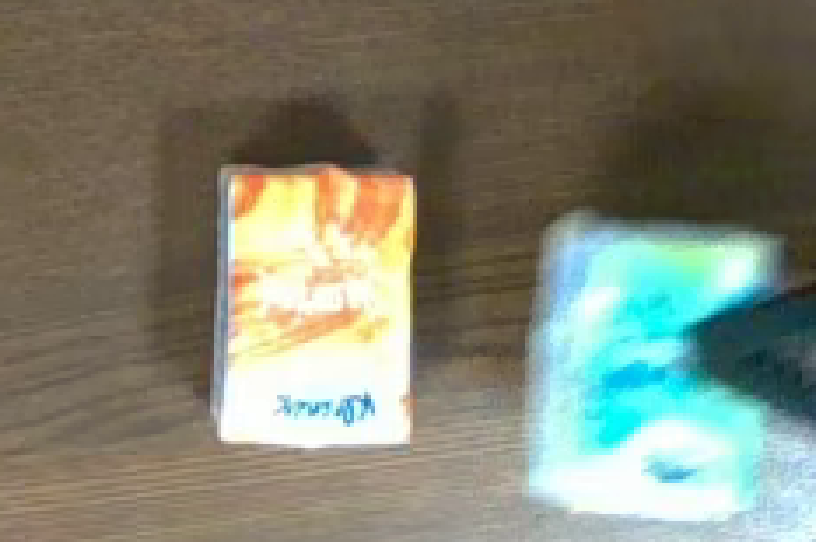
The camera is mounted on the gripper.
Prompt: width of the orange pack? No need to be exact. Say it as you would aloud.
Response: five centimetres

